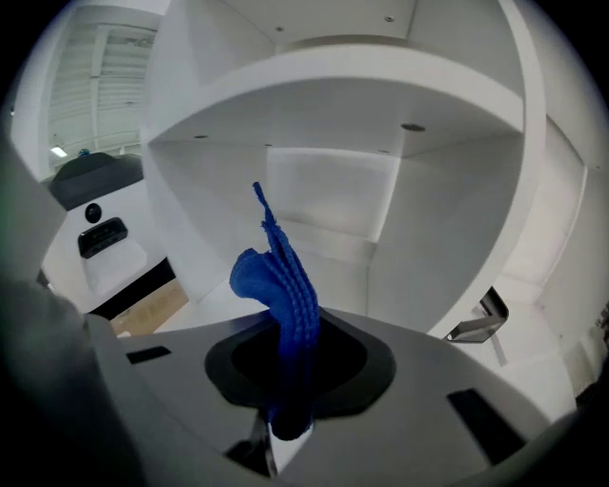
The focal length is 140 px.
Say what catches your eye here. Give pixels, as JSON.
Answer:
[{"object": "blue cloth", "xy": [279, 274]}]

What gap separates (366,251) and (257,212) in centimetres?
24.7

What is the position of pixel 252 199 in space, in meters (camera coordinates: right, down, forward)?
(-0.106, -0.088, 0.273)

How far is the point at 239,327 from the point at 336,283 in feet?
0.70

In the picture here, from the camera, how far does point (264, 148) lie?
0.837 feet

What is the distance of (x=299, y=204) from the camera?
329 millimetres

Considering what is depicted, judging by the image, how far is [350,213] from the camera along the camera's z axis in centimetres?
29.3

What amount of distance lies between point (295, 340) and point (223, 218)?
8.53 inches

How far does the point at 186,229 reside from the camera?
0.541 ft

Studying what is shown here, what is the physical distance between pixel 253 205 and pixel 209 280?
0.17 meters

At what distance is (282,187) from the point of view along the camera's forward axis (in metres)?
0.33

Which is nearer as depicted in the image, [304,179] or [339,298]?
[339,298]

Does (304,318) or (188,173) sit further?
(188,173)

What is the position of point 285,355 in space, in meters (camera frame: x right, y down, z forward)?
(-0.013, 0.075, 0.083)

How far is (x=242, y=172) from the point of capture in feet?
0.75

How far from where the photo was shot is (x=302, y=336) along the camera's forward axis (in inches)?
3.29

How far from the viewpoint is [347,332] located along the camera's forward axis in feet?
0.24

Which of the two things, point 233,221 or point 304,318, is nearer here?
point 304,318
